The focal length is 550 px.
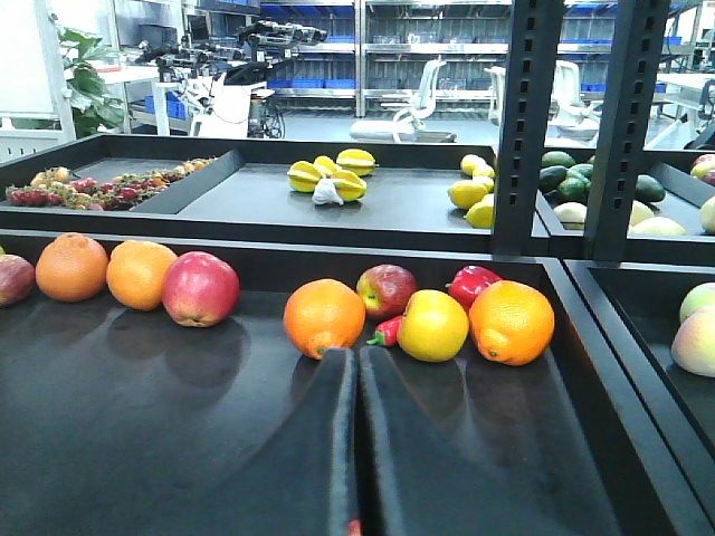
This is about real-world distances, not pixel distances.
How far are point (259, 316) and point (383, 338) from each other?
0.187m

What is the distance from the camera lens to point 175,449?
0.499 metres

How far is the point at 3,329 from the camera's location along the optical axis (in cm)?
70.1

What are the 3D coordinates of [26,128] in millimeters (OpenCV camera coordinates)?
(-919, -331, 1536)

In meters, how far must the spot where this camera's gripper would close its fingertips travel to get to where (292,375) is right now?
0.512

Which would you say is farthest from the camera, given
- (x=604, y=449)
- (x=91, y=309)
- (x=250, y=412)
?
(x=91, y=309)

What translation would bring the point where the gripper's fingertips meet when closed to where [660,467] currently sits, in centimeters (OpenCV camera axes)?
(21.5, 12.6, 27.6)

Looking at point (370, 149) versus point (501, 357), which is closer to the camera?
point (501, 357)

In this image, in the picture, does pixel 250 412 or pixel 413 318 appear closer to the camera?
pixel 250 412

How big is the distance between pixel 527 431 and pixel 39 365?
1.743 ft

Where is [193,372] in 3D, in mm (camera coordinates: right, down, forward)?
(-185, 139, 620)

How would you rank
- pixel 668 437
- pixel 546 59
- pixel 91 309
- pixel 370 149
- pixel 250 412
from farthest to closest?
pixel 370 149
pixel 91 309
pixel 546 59
pixel 250 412
pixel 668 437

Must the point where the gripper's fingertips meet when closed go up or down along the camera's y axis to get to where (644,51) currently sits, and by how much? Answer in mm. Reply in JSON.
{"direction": "up", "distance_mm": 264}

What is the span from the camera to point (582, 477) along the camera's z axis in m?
0.473

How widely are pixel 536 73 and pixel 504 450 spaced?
452mm

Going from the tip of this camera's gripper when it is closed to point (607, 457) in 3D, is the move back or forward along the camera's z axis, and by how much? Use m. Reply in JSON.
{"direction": "forward", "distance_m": 0.343}

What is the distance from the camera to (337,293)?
62.3cm

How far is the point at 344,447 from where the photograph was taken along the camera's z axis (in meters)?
0.079

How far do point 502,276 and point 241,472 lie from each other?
2.360 feet

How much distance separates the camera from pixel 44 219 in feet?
3.073

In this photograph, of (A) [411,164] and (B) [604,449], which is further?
(A) [411,164]

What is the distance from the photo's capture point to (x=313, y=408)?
89 millimetres

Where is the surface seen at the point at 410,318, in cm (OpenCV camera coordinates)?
(5.8, 7.9, 61.6)

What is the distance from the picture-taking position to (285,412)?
0.552m

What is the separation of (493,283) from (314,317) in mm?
246

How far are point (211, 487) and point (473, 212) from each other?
2.373ft

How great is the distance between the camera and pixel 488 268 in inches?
29.82
